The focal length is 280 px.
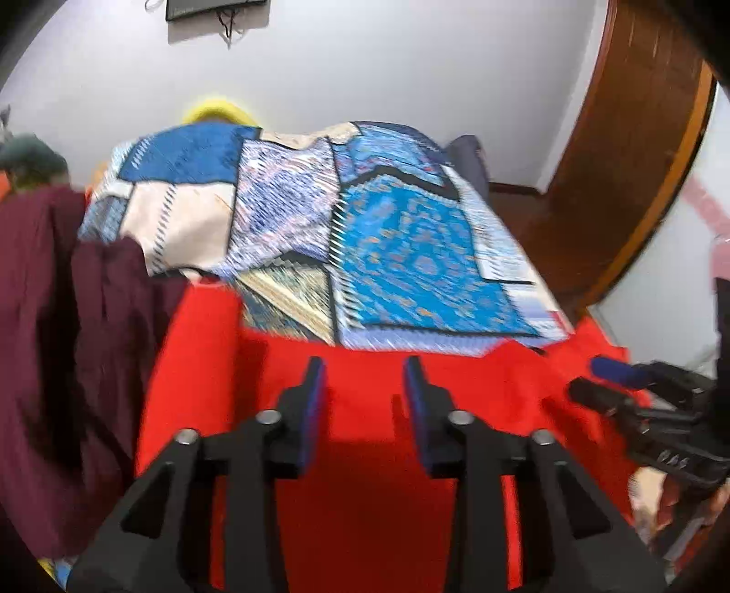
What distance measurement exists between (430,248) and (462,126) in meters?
1.259

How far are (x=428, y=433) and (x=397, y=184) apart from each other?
33.6cm

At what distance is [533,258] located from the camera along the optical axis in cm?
129.3

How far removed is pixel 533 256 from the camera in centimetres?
130.6

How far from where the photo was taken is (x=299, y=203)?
1.187ft

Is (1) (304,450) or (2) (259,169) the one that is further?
(2) (259,169)

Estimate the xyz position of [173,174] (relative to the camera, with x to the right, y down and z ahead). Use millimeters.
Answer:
(-271, -168, 300)

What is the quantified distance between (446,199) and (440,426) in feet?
1.258

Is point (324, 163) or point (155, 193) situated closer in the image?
point (155, 193)

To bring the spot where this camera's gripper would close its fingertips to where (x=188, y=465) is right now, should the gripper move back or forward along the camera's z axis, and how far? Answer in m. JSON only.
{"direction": "back", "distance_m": 0.078}

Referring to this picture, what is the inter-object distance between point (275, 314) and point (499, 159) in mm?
1744

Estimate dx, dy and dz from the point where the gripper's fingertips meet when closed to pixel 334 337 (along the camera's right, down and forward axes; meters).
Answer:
(-0.023, -0.003, 0.074)

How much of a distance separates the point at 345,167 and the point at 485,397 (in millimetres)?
365

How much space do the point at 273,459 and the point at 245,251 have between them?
294mm

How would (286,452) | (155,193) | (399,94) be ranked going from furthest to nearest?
(399,94) → (155,193) → (286,452)

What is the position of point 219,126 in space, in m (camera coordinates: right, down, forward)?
(-0.256, -0.295, 0.379)

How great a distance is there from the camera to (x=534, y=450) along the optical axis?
60 mm

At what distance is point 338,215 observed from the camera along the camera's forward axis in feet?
1.064

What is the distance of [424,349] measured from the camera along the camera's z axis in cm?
21.7

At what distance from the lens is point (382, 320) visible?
0.225 meters

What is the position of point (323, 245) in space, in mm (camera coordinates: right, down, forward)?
(-47, -54, 308)

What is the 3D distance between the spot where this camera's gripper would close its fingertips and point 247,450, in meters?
0.076

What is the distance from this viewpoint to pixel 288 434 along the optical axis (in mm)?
75

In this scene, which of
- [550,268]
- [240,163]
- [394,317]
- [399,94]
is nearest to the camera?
[394,317]

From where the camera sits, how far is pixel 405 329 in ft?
0.740

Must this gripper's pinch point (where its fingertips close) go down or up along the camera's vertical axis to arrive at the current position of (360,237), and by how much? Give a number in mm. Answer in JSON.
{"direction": "up", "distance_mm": 100}

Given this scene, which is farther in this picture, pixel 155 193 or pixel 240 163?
pixel 240 163
